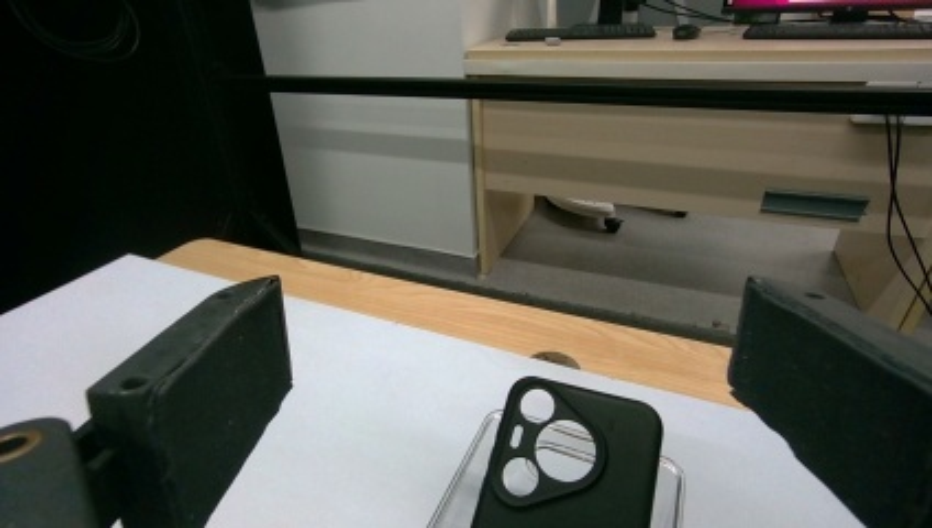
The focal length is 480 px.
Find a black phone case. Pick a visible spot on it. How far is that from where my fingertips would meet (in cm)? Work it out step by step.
Where the fingertips would meet: at (502, 300), depth ≈ 11.2 cm
Black phone case: at (607, 500), depth ≈ 21.4 cm
Forward = object depth - fingertip depth = 21.4 - 11.2 = 10.2 cm
Right of the fingertips ≈ 5.6 cm
Down from the fingertips ≈ 9.8 cm
Straight-line distance = √(forward² + right² + down²) = √(10.2² + 5.6² + 9.8²) = 15.2 cm
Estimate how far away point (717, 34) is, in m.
1.280
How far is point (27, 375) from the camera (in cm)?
41.5
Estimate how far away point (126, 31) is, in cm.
122.3
